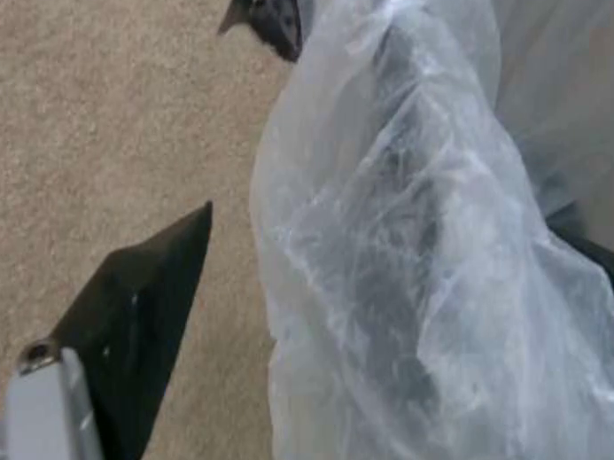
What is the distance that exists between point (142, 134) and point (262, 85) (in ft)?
0.331

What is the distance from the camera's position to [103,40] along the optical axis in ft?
1.204

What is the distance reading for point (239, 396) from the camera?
320 millimetres

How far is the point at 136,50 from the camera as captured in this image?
36.5 centimetres

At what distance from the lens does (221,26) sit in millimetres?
371

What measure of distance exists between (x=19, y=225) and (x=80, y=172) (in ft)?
0.172

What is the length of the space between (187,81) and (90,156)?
88mm

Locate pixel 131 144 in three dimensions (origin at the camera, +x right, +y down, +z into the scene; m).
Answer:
(-0.139, -0.051, 0.349)

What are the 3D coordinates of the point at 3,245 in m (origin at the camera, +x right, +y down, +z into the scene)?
(-0.228, 0.009, 0.333)

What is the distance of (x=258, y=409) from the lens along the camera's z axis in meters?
0.319

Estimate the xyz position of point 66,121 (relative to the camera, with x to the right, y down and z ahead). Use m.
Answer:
(-0.191, -0.065, 0.352)

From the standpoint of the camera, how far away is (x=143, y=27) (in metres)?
0.370

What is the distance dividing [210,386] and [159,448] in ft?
0.153

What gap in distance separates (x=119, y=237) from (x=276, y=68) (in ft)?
0.531

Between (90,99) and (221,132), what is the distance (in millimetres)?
108

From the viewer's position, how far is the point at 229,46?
0.368 metres

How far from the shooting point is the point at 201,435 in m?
0.315

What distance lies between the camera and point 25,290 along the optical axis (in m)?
0.327
